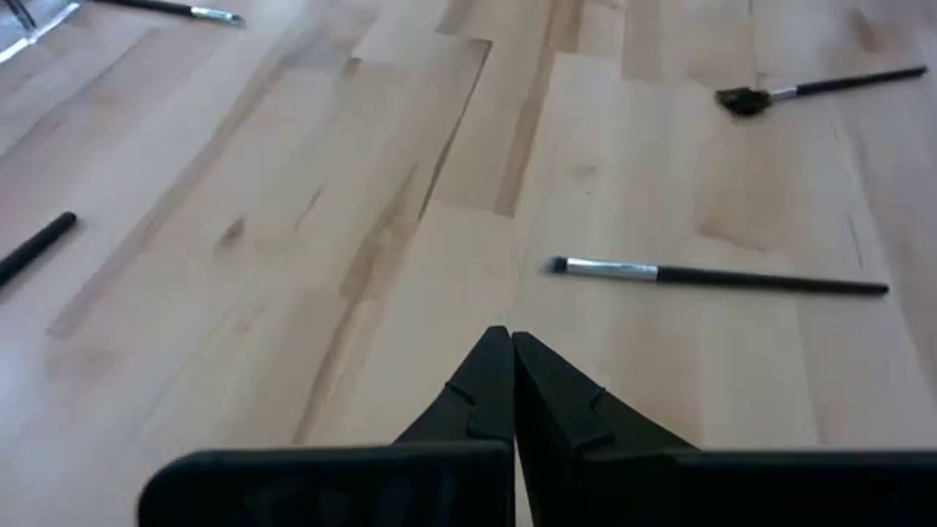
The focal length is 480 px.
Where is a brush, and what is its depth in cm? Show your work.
Pixel: (561, 265)
Edges: (545, 264), (885, 292)
Size in pixels = sqrt((885 - 545)**2 + (292 - 264)**2) = 341 px
Actual size ~ 15.5 cm
Depth = focal length * actual size / size in pixels = 480 * 15.5 / 341 = 21.8 cm
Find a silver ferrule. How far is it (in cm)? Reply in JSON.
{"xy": [596, 268], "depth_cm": 21.5}
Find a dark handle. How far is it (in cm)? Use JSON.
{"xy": [678, 275], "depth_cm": 21.4}
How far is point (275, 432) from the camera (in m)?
0.172
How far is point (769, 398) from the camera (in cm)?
18.3
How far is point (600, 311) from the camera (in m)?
0.205
